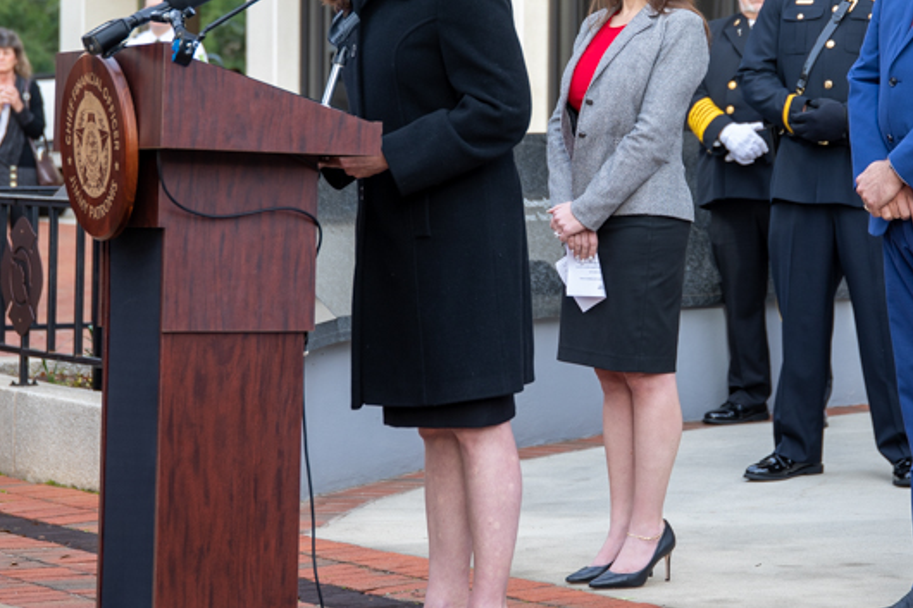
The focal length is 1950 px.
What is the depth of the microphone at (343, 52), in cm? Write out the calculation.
Edges: (342, 11), (328, 106)
Actual span parallel to the image plane ≈ 21.7 cm
Span in the image = √((342 − 328)² + (106 − 11)²) = 96 px
Depth = focal length × actual span ÷ span in the image = 1950 × 21.7 ÷ 96 = 440.8 cm
